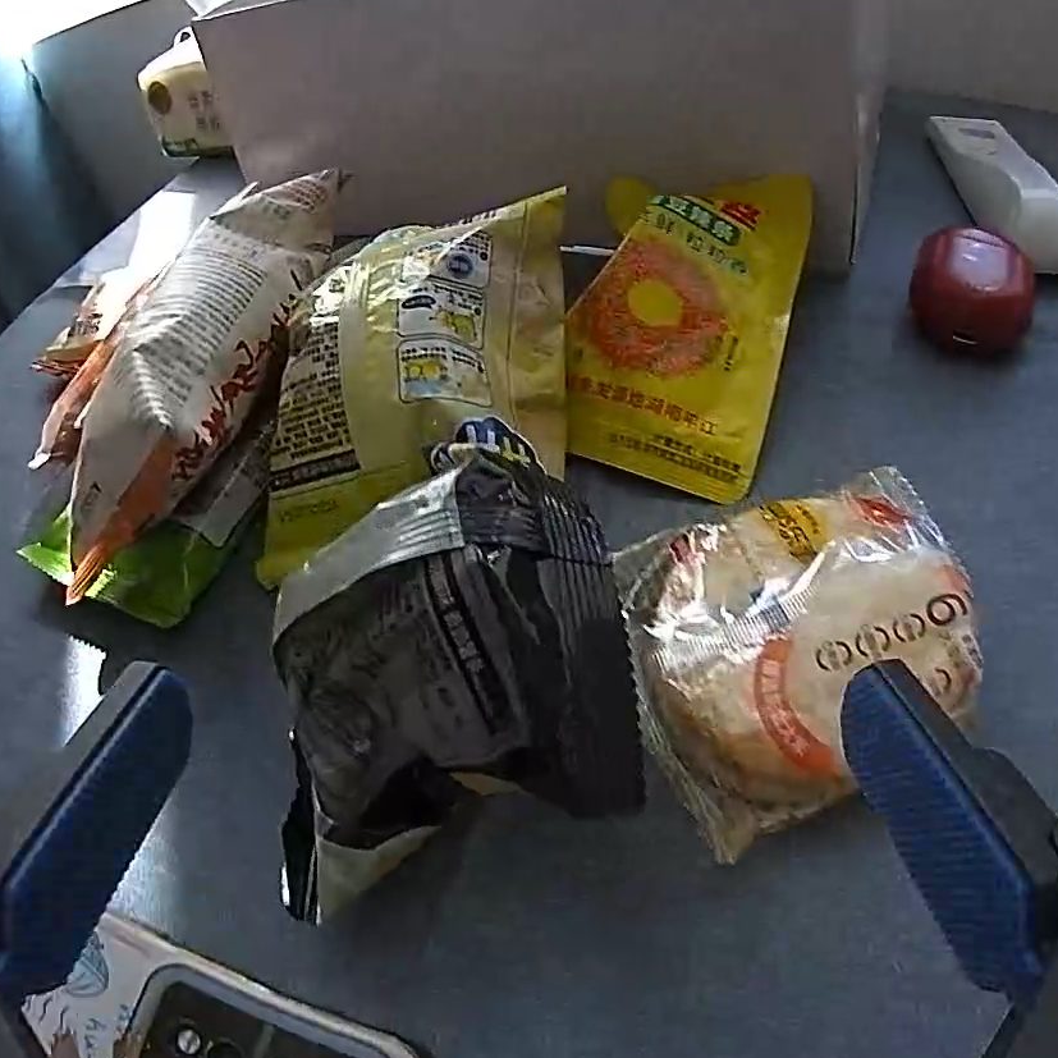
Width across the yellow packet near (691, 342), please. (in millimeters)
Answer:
Best guess: 67 mm.
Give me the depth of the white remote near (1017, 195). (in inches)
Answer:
Roughly 10.1 in from the viewpoint.
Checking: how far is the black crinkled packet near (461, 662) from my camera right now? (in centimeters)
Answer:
13.3 cm, roughly.
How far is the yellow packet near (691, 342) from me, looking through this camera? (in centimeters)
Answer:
The camera is 23.2 cm from the yellow packet near (691, 342).
